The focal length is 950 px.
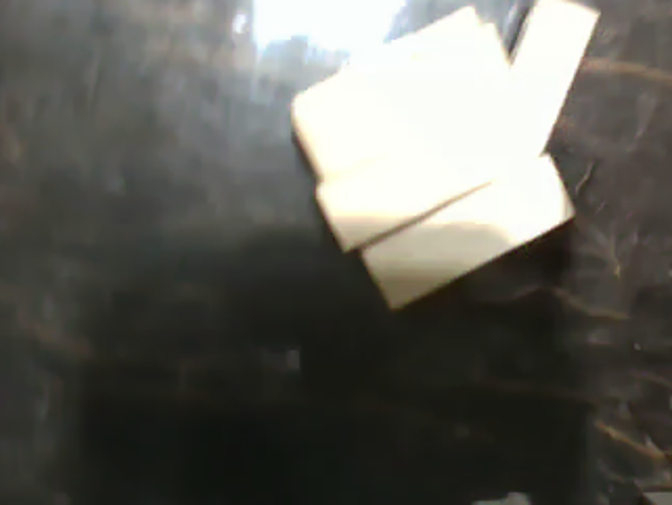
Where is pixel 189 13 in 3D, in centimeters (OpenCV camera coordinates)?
(-5.6, -9.2, 38.0)

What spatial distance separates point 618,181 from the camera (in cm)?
39.8

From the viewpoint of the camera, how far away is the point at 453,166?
0.32 meters

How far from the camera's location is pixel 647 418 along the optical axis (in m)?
0.43

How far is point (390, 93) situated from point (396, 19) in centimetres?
7.3

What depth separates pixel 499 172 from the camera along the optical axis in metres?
0.33

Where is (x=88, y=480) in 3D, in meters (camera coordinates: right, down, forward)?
(-0.110, 0.102, 0.431)

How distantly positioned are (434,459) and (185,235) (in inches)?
5.95

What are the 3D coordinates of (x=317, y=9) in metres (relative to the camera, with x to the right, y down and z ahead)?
(-0.007, -0.095, 0.379)

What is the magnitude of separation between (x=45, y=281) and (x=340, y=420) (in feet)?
0.45

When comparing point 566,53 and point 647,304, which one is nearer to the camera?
point 566,53

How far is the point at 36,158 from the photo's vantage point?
0.39 m

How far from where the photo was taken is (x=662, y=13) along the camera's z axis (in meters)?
0.38

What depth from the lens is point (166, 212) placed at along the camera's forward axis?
0.40m

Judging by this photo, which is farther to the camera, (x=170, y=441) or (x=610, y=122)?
(x=170, y=441)

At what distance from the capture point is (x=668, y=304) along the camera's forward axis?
413 mm

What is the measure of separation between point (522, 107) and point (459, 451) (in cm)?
17.9

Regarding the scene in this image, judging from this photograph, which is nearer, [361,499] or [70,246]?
[70,246]

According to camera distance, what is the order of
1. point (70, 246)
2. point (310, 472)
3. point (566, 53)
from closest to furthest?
1. point (566, 53)
2. point (70, 246)
3. point (310, 472)

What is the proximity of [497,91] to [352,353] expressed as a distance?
0.15m

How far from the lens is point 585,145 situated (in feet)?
1.29

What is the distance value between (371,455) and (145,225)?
0.470 feet

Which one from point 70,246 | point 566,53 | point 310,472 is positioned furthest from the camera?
point 310,472
